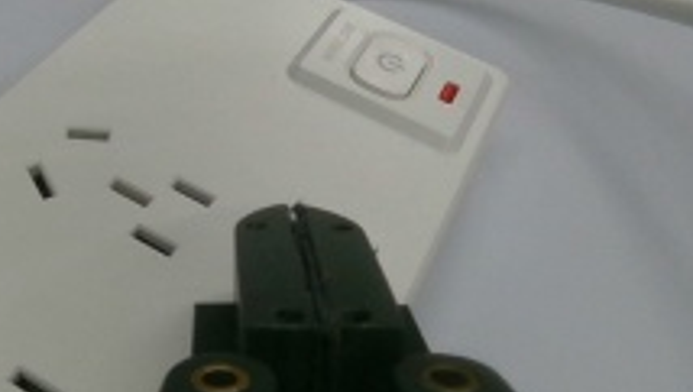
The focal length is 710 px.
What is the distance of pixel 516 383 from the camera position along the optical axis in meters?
0.147

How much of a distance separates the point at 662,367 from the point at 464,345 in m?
0.043

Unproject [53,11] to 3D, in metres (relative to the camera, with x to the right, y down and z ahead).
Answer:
(-0.078, -0.050, 0.180)

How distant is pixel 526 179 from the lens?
0.603 feet

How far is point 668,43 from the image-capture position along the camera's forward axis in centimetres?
23.5

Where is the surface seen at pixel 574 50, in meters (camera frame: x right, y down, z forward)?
(0.065, -0.042, 0.222)

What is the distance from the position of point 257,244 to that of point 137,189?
0.037m

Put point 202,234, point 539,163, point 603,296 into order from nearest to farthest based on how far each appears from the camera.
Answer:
point 202,234 → point 603,296 → point 539,163

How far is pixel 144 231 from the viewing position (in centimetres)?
11.7

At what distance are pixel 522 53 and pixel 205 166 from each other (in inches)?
4.75

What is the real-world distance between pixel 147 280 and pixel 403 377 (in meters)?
0.053

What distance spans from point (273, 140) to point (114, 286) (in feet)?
0.146

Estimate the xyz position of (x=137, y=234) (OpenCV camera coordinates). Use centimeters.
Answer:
(-3.6, 0.7, 11.7)

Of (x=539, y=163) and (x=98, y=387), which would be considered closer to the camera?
(x=98, y=387)

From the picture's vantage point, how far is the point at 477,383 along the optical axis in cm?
7.5

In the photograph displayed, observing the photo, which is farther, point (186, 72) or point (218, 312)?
point (186, 72)

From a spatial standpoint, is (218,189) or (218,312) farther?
(218,189)

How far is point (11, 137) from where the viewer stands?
0.121 metres

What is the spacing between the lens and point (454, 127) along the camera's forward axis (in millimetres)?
148

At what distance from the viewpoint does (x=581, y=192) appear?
0.186 meters

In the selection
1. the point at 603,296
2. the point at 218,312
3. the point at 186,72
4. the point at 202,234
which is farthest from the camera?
the point at 603,296

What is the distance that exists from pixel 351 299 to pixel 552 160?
12.0cm

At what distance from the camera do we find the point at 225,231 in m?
0.121
